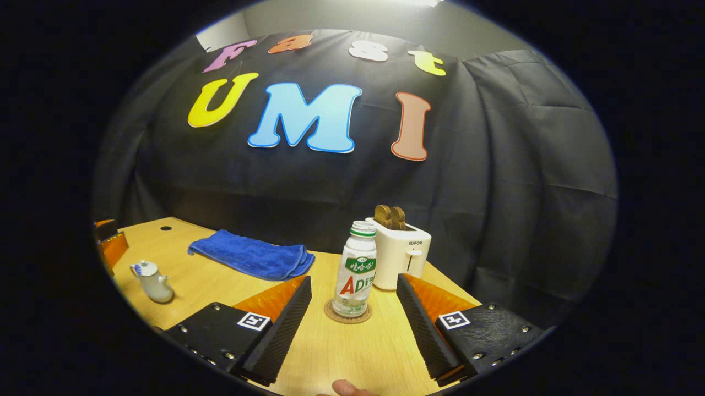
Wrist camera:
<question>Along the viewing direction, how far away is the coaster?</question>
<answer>10.0 inches.</answer>
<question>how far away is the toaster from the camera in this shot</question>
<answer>That's 14.1 inches.</answer>
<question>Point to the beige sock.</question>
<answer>I can't spot any beige sock.</answer>
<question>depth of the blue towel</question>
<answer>Looks like 14.6 inches.</answer>
